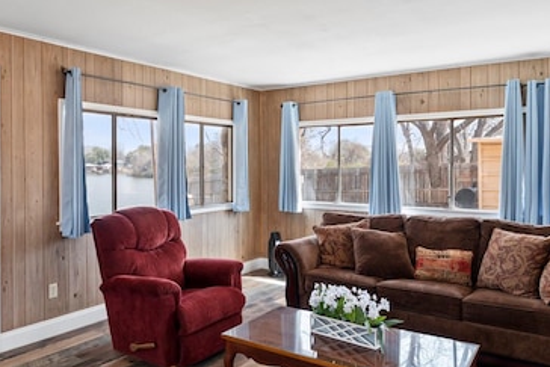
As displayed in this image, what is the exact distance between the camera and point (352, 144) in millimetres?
6008

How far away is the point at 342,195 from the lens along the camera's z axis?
6.09m

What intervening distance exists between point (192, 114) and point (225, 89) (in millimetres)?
738

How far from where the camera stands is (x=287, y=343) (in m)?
2.71

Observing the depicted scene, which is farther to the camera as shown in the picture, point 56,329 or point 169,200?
point 169,200

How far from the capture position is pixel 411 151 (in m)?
5.60

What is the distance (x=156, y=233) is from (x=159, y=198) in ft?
3.40

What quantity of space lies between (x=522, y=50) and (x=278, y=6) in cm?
267

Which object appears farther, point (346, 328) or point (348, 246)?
point (348, 246)

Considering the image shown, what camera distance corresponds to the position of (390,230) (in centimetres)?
446

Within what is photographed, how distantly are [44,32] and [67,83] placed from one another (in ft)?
1.50

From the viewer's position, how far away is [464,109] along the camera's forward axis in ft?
17.2

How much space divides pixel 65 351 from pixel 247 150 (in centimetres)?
336

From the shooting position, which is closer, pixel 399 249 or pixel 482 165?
pixel 399 249

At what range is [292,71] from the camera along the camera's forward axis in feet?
17.7

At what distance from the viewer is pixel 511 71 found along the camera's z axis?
498cm

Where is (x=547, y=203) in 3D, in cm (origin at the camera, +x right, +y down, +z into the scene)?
(254, 18, 467)

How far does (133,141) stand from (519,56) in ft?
12.9

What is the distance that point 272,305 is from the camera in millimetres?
4871

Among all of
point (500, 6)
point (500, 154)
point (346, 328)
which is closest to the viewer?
point (346, 328)

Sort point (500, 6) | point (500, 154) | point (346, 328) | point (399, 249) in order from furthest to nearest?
1. point (500, 154)
2. point (399, 249)
3. point (500, 6)
4. point (346, 328)

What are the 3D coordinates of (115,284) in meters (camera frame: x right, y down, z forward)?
(-1.19, 0.75, 3.37)

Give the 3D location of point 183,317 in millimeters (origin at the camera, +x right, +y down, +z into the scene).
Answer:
(-640, 928, 3192)
